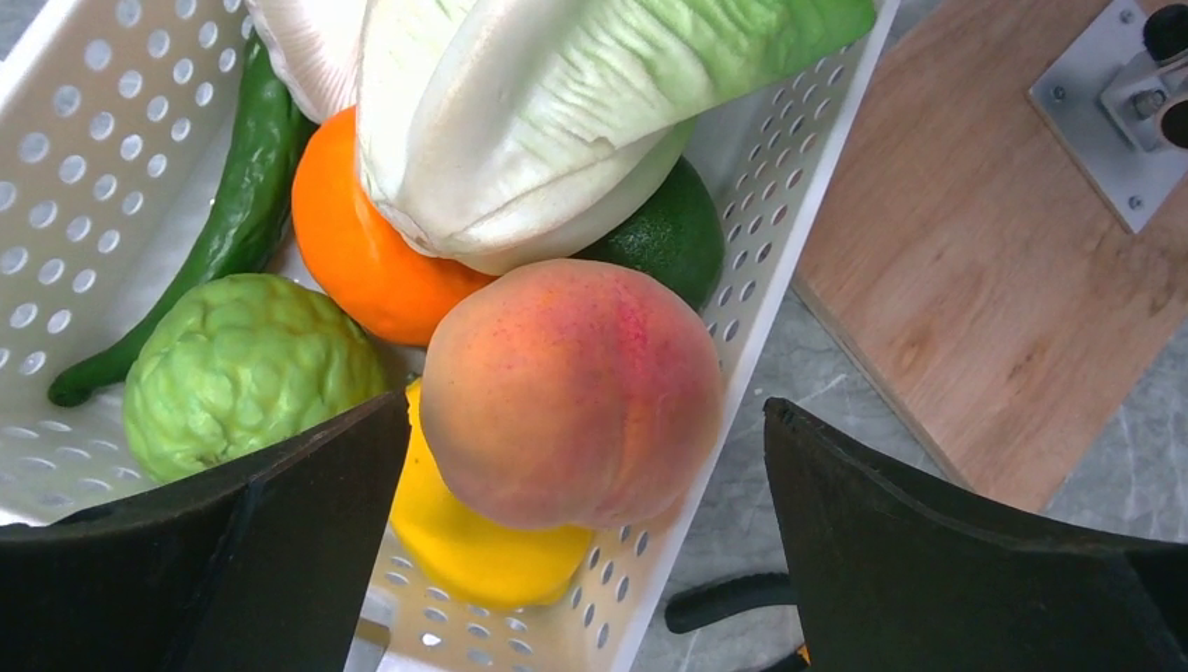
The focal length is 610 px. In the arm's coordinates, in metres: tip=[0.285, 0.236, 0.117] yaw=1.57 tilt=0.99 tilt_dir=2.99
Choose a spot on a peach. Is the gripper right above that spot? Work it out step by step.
Peach: at (568, 380)
Spot straight below the gripper: (581, 409)
Gap right in the image ~ -0.005 m
Gap up in the image ~ 0.007 m
Image right, in the arm's axes = (cos(yaw), sin(yaw)) = (cos(1.57), sin(1.57)) = (0.001, 1.000)
Image up, in the arm's axes = (-sin(yaw), cos(yaw)) = (-1.000, 0.001)
Move = gap right * image right + gap up * image up = -0.005 * (0.001, 1.000) + 0.007 * (-1.000, 0.001) = (-0.007, -0.005) m
Target = tip + move = (0.285, 0.236) + (-0.007, -0.005) = (0.278, 0.231) m
Distance to move = sqrt((-0.007)**2 + (-0.005)**2) = 0.009 m
Lined up (within 0.02 m)? 0.009 < 0.02, so yes
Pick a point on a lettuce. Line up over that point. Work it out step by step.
Lettuce: at (561, 126)
Spot straight below the gripper: (581, 409)
Gap right in the image ~ -0.008 m
Gap up in the image ~ 0.063 m
Image right, in the arm's axes = (cos(yaw), sin(yaw)) = (cos(1.57), sin(1.57)) = (0.001, 1.000)
Image up, in the arm's axes = (-sin(yaw), cos(yaw)) = (-1.000, 0.001)
Move = gap right * image right + gap up * image up = -0.008 * (0.001, 1.000) + 0.063 * (-1.000, 0.001) = (-0.063, -0.008) m
Target = tip + move = (0.285, 0.236) + (-0.063, -0.008) = (0.222, 0.228) m
Distance to move = sqrt((-0.063)**2 + (-0.008)**2) = 0.064 m
Already lined up (within 0.02 m)? 0.064 >= 0.02, so no
